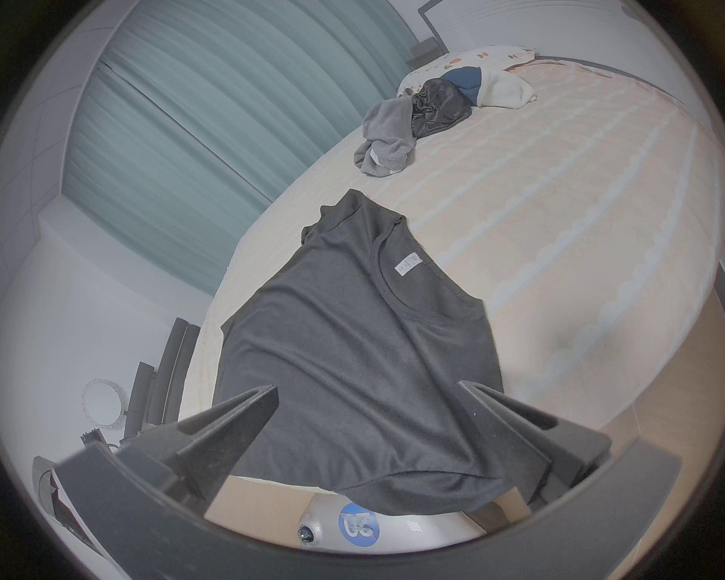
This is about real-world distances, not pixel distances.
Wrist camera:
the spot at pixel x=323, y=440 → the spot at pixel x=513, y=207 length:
0.343 m
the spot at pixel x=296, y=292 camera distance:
0.361 m
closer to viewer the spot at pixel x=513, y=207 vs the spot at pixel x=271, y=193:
The spot at pixel x=513, y=207
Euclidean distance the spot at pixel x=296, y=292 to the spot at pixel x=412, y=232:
0.234 m
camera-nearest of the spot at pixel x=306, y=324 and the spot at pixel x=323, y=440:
The spot at pixel x=323, y=440
